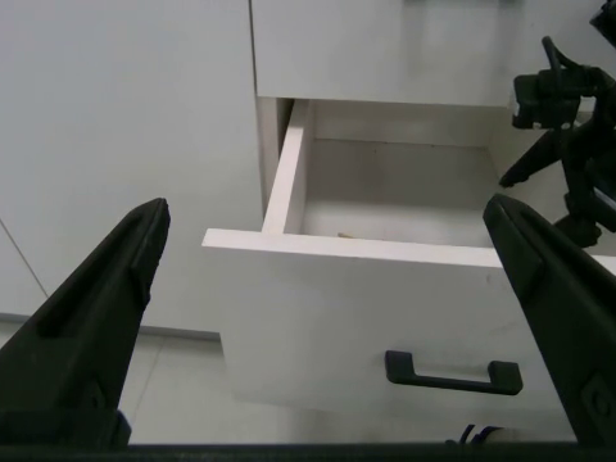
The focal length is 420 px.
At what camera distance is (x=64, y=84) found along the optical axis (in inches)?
17.65

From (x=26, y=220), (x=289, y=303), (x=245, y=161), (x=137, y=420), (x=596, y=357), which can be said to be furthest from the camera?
(x=137, y=420)

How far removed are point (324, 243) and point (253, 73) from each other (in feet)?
0.757

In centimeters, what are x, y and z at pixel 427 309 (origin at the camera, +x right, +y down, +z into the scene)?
(8.6, 5.7, 30.3)

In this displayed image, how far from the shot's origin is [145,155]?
0.497 m

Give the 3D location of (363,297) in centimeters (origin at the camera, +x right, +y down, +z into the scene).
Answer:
(3.9, 4.7, 29.9)

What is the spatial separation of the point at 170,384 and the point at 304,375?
0.465 m

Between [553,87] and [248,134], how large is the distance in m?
0.293

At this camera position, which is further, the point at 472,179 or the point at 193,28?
the point at 472,179

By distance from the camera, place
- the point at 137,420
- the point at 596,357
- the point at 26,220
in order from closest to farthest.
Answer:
the point at 596,357 → the point at 26,220 → the point at 137,420

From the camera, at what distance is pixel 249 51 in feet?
1.353

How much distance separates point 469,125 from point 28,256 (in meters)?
0.712

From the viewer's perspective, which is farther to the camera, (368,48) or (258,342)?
(368,48)

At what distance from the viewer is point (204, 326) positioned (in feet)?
2.292

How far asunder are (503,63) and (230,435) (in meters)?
0.664

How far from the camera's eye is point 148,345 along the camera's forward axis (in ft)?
2.577

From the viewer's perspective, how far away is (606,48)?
391mm

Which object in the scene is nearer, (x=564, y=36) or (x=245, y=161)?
(x=564, y=36)

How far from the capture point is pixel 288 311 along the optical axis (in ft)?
1.027

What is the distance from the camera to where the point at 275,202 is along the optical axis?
373mm

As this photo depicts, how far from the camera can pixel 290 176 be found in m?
0.401

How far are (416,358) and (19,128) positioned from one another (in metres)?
0.506

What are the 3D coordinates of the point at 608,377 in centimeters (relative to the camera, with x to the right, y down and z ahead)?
(5.6, 2.8, 7.9)
